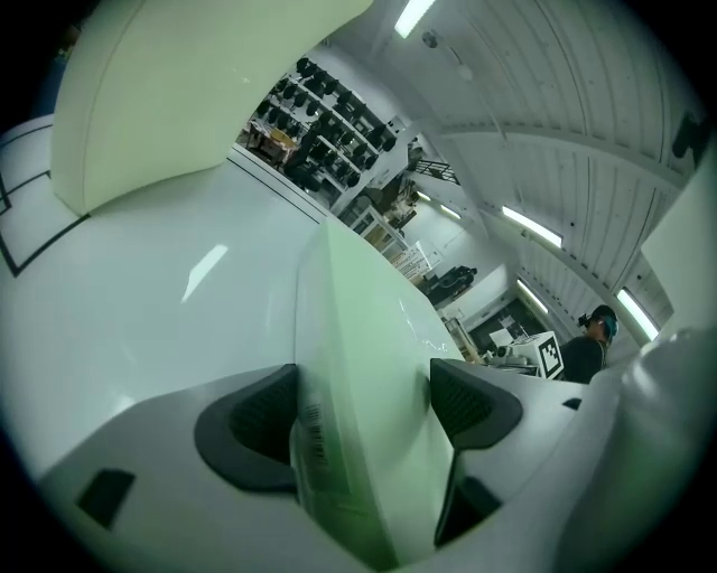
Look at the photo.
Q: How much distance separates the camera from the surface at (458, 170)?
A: Its depth is about 298.4 cm.
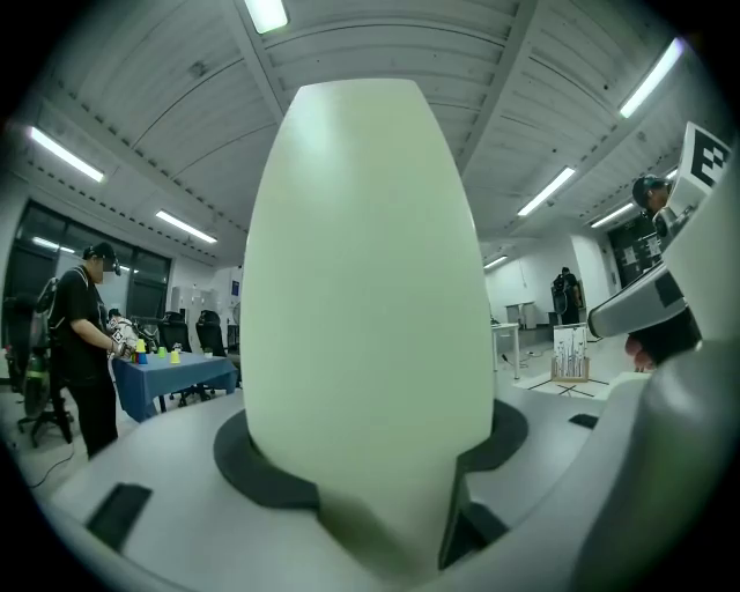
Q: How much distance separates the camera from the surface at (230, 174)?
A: Its depth is about 163.5 cm.
